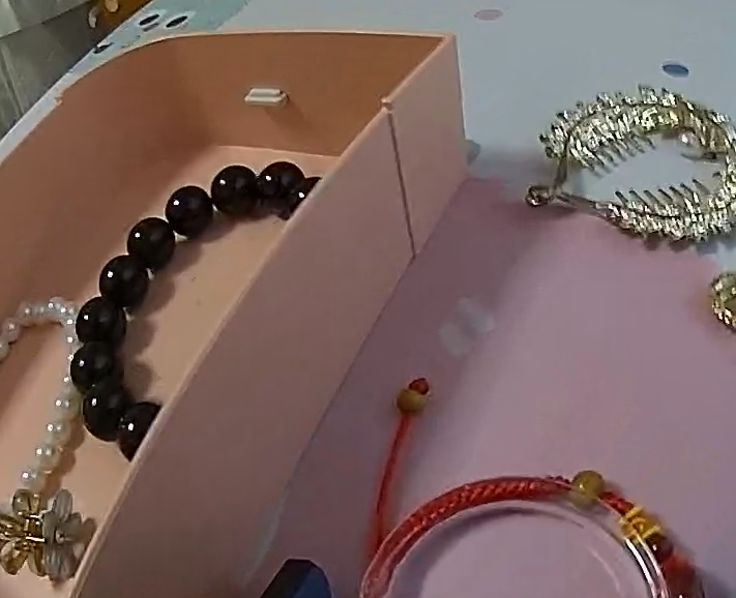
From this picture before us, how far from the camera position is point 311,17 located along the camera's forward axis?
299 mm

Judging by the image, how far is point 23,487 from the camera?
0.148 meters

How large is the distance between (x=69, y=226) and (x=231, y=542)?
13.3cm

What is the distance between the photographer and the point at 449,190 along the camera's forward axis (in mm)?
180

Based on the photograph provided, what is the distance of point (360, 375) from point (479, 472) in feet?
0.126

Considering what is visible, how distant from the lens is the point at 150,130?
0.722 ft

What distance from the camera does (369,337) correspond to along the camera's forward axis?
15.7 centimetres

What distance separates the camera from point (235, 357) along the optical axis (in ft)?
0.364

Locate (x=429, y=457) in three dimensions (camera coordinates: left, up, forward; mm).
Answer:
(-13, -34, 133)

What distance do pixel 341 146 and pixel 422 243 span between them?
5.1 cm

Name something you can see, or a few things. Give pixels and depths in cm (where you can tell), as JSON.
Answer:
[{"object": "pink box", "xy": [290, 325], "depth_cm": 12.5}, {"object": "black bead bracelet", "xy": [121, 279]}]

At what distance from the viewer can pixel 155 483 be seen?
0.316 feet

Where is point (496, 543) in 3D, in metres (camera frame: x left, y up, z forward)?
(-0.024, -0.048, 0.117)

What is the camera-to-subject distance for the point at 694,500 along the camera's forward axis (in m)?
0.112

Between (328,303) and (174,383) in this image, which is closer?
(328,303)

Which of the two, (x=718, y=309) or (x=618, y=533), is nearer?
(x=618, y=533)

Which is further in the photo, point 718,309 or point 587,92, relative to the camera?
point 587,92

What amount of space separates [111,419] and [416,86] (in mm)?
105
